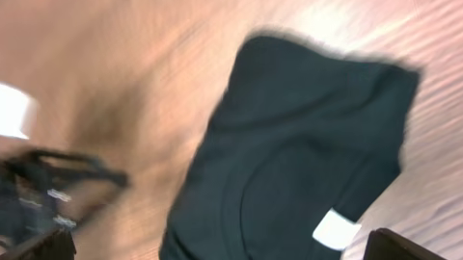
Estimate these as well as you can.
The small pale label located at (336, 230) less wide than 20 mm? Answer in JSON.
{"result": false}
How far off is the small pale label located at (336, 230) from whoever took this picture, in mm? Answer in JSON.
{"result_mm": 284}
